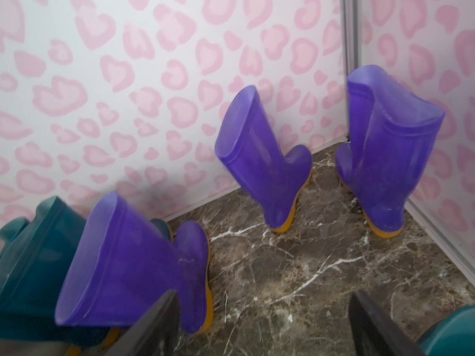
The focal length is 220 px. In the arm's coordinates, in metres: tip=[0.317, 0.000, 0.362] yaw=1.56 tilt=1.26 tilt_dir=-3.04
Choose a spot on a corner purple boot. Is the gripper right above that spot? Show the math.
Corner purple boot: pixel (395, 122)
Where the gripper would land: below the picture
Offset right in the picture ≈ 0.128 m
Offset up in the picture ≈ 0.188 m
Picture right, in the arm's axes = (cos(yaw), sin(yaw)) = (cos(1.56), sin(1.56)) = (0.011, 1.000)
Picture up, in the arm's axes = (-sin(yaw), cos(yaw)) = (-1.000, 0.011)
Move = offset right × picture right + offset up × picture up = 0.128 × (0.011, 1.000) + 0.188 × (-1.000, 0.011) = (-0.187, 0.130) m
Target = tip + move = (0.317, 0.000) + (-0.187, 0.130) = (0.130, 0.130) m
Distance to move = √((-0.187)² + 0.130²) = 0.228 m
Lined up (within 0.02 m)? 0.228 ≥ 0.02, so no
